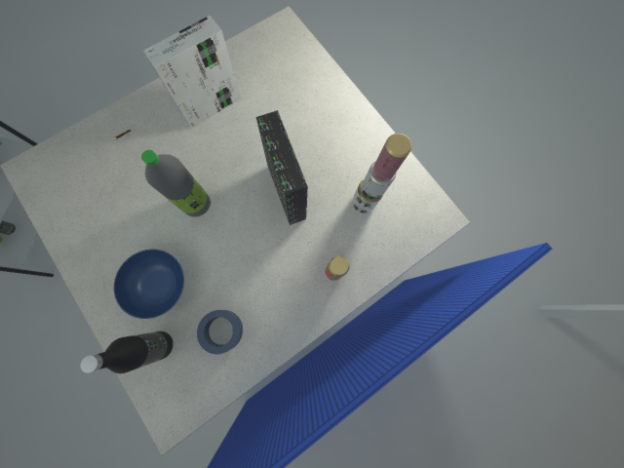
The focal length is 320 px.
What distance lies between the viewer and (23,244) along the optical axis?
5.432 ft

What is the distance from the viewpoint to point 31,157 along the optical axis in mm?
998

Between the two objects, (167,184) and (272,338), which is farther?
(272,338)

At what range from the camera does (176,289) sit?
0.91m

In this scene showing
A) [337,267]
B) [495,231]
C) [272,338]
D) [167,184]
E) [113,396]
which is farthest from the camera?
[495,231]

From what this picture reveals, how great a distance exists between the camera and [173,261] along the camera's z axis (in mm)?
909

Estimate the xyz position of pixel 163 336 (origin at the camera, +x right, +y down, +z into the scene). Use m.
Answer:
(-0.392, 0.271, 0.850)

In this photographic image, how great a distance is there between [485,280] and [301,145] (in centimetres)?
66.1

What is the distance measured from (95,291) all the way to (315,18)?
7.464 feet

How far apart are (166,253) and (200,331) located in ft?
0.77

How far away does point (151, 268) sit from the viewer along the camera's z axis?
928mm

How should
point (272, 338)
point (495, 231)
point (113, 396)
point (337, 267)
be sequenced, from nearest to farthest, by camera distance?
point (337, 267) → point (272, 338) → point (113, 396) → point (495, 231)

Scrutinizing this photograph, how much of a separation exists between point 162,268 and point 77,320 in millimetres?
1280

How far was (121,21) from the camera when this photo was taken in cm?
223.2

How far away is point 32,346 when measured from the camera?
1751mm

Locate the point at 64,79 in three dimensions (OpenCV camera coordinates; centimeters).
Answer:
(-162.4, -101.6, 211.9)

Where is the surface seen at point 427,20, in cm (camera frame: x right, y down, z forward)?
(82.9, -152.9, 231.5)

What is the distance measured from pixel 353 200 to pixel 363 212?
0.05 meters

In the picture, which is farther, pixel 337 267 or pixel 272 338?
pixel 272 338

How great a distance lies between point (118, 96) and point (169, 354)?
1.94m

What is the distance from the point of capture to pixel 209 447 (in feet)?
5.48

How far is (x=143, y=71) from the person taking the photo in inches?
84.65

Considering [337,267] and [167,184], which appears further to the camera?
[337,267]
